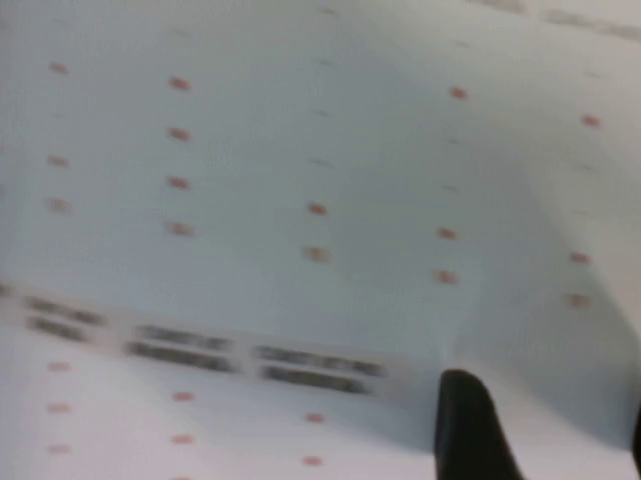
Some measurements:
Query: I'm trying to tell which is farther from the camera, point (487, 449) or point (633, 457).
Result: point (633, 457)
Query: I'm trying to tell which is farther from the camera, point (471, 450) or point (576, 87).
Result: point (576, 87)
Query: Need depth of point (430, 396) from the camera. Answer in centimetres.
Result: 12.6 cm
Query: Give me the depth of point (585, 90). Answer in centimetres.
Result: 12.7 cm
